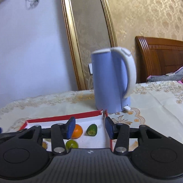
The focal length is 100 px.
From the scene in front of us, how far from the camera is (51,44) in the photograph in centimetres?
88.2

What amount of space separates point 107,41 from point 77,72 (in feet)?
1.24

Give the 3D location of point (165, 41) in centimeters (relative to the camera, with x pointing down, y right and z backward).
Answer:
(-57.2, 84.0, -87.6)

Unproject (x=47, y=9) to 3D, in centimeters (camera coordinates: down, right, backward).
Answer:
(-83.9, -44.4, -75.1)

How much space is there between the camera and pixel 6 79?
0.91 metres

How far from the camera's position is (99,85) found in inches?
14.85

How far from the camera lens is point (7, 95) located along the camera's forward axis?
3.154 feet

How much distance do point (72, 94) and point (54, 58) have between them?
495 millimetres

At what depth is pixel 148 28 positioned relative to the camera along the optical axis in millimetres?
875

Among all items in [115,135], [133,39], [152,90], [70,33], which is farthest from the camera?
[133,39]

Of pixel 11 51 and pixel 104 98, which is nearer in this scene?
pixel 104 98

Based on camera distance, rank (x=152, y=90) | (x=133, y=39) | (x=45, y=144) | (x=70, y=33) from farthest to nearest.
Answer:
(x=133, y=39) → (x=70, y=33) → (x=152, y=90) → (x=45, y=144)

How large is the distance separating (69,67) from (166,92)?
82.6cm

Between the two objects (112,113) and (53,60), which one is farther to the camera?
(53,60)

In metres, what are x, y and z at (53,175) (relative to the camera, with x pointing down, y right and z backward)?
(0.039, -0.017, -0.034)

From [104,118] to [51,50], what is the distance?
844mm

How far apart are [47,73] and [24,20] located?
0.68 meters

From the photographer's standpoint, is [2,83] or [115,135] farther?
[2,83]

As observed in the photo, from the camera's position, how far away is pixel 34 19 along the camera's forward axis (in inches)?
30.36

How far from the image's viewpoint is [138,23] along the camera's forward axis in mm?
853

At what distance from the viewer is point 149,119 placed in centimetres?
30.1

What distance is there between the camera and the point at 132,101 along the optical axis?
44.2 centimetres

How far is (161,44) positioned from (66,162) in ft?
4.10
